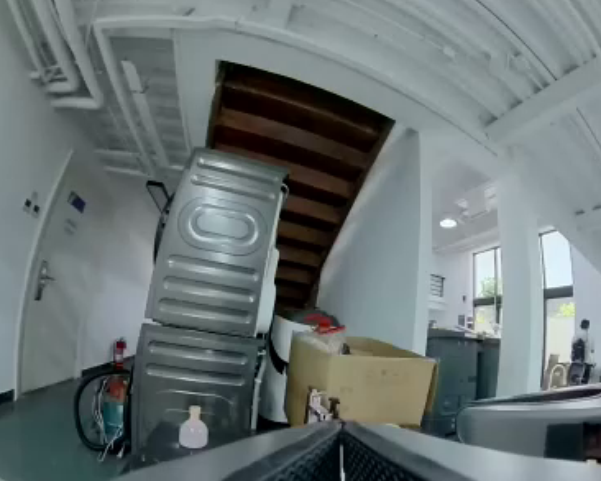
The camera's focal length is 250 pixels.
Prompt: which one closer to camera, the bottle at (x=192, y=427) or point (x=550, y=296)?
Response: bottle at (x=192, y=427)

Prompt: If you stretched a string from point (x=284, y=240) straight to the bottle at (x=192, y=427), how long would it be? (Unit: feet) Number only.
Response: 6.8

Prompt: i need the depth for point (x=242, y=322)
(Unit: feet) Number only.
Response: 3.3

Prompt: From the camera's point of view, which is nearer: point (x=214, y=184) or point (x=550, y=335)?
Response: point (x=214, y=184)

